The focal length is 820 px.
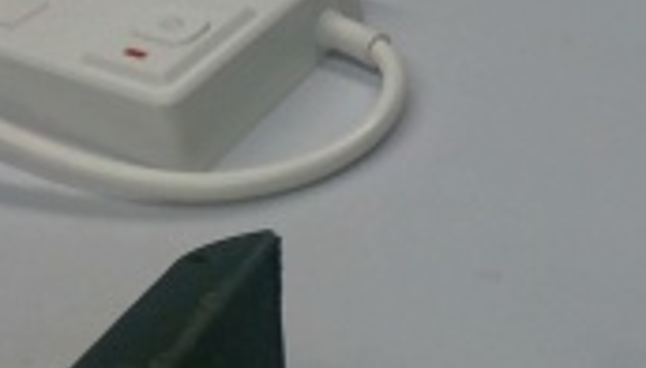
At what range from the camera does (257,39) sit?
0.755 feet

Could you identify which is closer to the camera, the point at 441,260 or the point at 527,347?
the point at 527,347

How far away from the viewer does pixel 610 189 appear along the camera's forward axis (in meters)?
0.20

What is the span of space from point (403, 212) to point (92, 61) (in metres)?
0.09

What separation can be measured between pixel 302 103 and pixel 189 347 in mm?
171

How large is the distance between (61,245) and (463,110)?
110 mm

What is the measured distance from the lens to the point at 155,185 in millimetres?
213

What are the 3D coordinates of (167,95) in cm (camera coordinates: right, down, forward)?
(-3.7, -2.1, 21.1)

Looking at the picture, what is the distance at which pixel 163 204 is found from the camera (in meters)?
0.22

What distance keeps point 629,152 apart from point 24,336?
5.99 inches

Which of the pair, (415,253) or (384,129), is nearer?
(415,253)

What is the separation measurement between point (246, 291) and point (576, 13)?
8.07 inches

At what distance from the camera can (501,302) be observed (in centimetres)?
17.8

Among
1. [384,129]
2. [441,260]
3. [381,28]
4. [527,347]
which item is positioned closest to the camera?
[527,347]

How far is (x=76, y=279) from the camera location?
204 millimetres

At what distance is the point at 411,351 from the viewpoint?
0.17m

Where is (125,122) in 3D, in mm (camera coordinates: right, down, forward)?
(-49, -15, 222)

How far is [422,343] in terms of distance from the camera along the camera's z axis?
0.17m

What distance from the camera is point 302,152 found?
226 mm

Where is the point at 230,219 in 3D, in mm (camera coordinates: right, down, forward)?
(-22, 9, 211)

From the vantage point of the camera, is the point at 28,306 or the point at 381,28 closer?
the point at 28,306

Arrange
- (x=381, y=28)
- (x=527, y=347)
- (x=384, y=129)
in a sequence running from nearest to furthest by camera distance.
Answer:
(x=527, y=347) → (x=384, y=129) → (x=381, y=28)

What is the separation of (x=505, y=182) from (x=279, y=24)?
0.08 metres
